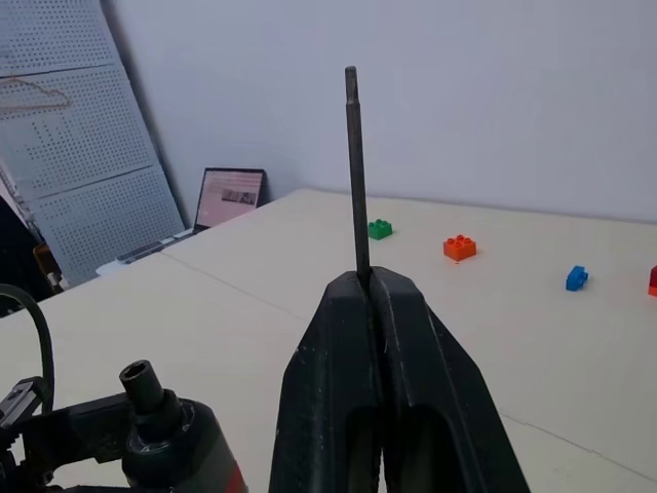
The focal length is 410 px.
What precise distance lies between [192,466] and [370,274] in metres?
0.14

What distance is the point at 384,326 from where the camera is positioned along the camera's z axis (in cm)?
7.4

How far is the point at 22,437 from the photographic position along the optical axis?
18.7 cm

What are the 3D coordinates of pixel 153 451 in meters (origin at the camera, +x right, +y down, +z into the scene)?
(-0.074, 0.089, 0.175)

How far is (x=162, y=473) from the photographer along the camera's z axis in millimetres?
173

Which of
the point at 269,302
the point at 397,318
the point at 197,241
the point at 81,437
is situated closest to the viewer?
the point at 397,318

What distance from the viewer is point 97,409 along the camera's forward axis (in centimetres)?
19.2

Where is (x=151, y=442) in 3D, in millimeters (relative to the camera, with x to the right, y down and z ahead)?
(-75, 86, 177)

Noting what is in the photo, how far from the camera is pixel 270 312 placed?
1.724 feet

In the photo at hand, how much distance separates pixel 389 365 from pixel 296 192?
0.97 metres

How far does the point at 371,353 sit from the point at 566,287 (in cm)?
45.9

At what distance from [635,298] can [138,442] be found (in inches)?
18.05

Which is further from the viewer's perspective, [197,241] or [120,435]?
[197,241]

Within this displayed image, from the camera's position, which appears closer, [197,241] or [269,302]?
[269,302]

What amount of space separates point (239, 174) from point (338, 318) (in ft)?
3.95

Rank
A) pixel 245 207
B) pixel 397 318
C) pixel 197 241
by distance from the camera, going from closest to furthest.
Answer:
1. pixel 397 318
2. pixel 197 241
3. pixel 245 207

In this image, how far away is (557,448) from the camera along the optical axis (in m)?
0.28

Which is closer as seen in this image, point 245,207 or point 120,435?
point 120,435

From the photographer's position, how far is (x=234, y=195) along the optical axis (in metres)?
1.24

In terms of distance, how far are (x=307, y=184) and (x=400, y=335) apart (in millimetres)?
966

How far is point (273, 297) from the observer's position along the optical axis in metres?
0.56

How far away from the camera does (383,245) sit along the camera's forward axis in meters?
0.64

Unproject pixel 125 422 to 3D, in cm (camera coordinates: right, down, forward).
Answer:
(-9.6, 8.5, 19.5)
